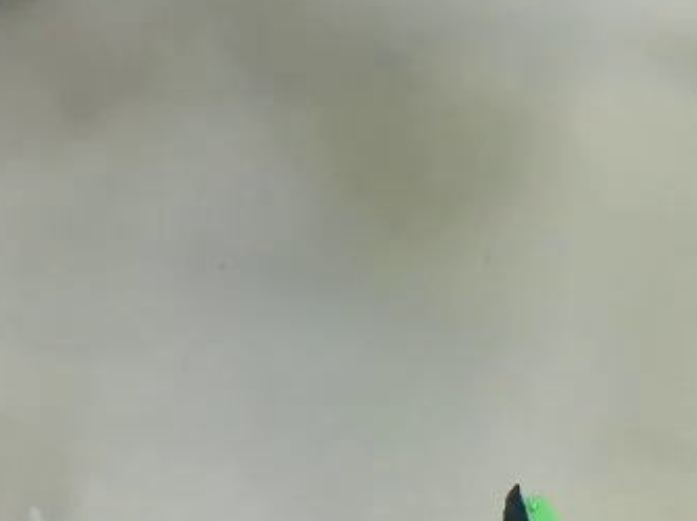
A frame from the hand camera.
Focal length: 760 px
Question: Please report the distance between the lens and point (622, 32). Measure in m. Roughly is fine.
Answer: 0.30 m.

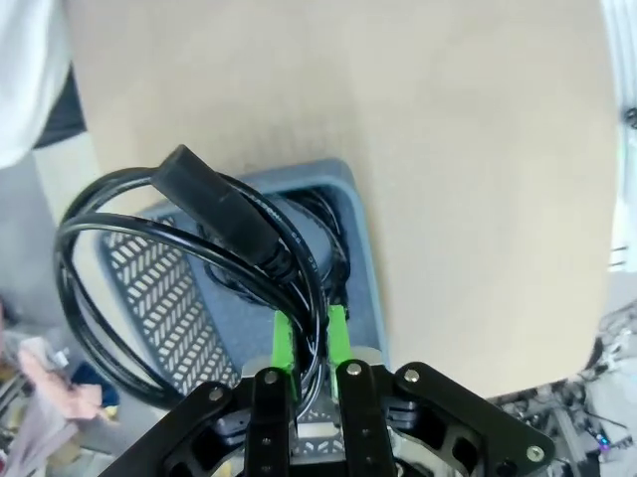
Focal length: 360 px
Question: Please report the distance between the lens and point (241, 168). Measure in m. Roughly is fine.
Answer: 0.36 m.

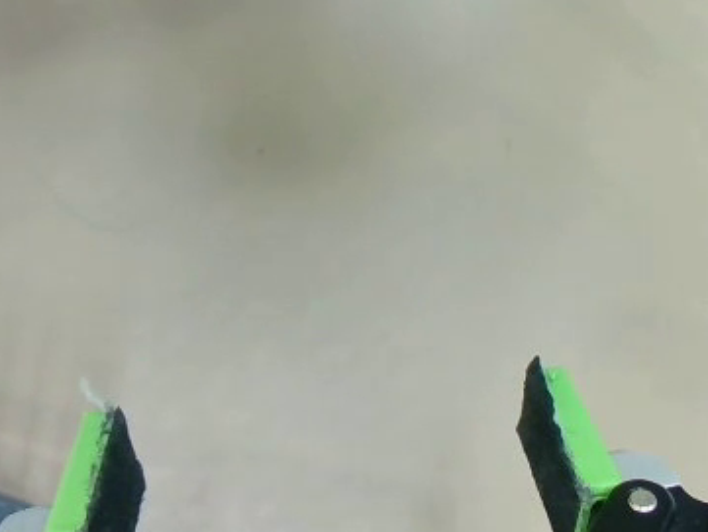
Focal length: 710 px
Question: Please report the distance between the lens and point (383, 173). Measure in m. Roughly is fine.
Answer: 0.28 m.

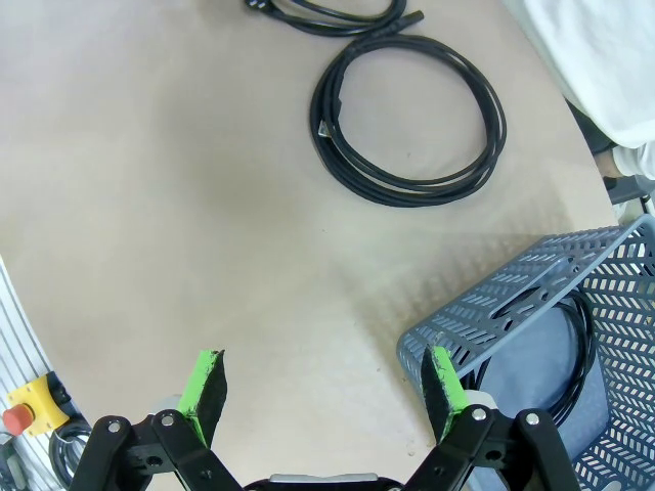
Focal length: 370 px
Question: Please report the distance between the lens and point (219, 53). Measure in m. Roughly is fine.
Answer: 0.29 m.

